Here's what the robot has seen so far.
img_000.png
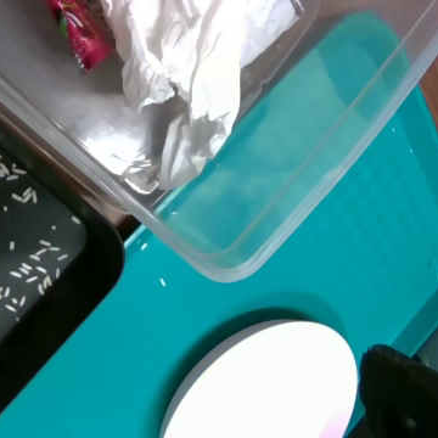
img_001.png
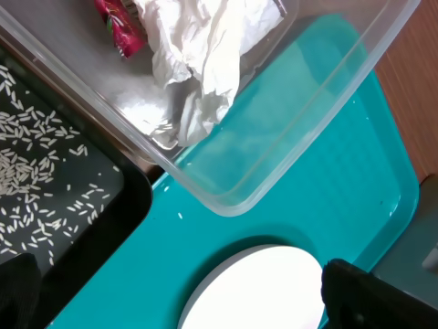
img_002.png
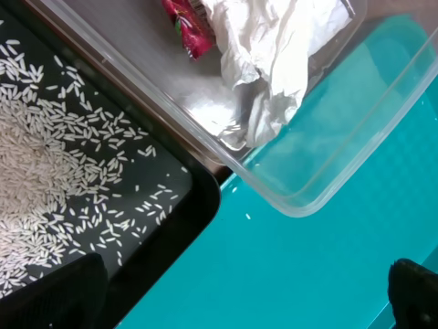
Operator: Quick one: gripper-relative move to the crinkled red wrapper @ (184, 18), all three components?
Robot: Left: 34 millimeters, up: 73 millimeters and forward: 109 millimeters.
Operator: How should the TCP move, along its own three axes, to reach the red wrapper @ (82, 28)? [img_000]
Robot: Left: 36 millimeters, up: 72 millimeters and forward: 106 millimeters.
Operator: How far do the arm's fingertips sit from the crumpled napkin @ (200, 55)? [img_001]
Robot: 133 millimeters.
